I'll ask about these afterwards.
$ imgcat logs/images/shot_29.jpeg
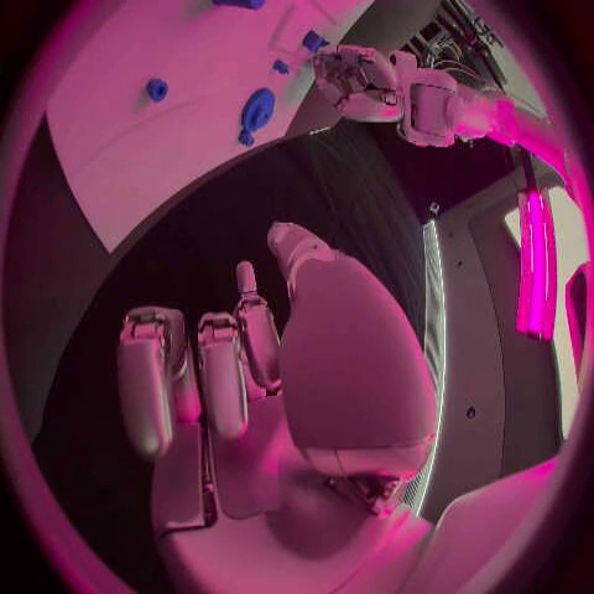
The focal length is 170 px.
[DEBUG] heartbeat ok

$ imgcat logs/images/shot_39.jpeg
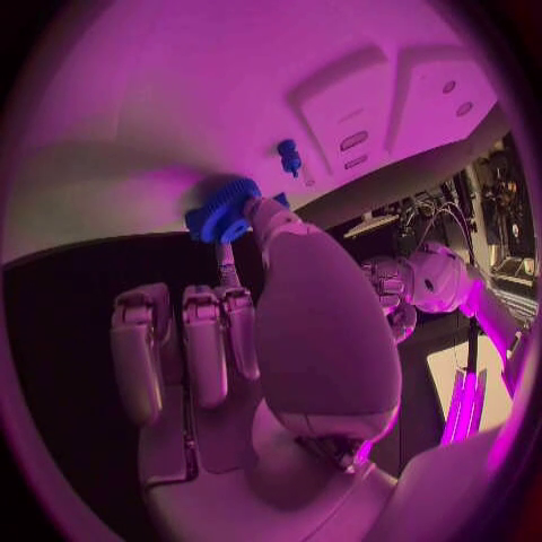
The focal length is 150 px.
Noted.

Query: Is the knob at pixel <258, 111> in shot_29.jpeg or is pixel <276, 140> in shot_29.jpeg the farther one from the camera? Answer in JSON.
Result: {"answer": "pixel <276, 140> in shot_29.jpeg"}
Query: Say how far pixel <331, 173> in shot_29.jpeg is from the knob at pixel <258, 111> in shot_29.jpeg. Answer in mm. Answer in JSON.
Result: {"answer_mm": 1000}
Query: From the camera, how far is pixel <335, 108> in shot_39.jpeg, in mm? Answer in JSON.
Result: {"answer_mm": 60}
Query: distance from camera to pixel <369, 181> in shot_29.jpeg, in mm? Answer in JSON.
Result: {"answer_mm": 1322}
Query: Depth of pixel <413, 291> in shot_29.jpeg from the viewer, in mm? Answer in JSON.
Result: {"answer_mm": 1349}
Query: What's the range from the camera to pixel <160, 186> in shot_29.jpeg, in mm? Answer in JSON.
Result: {"answer_mm": 146}
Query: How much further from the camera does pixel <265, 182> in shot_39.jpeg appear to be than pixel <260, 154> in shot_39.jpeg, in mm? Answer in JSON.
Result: {"answer_mm": 39}
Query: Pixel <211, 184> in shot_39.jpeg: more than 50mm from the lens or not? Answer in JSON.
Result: {"answer": true}
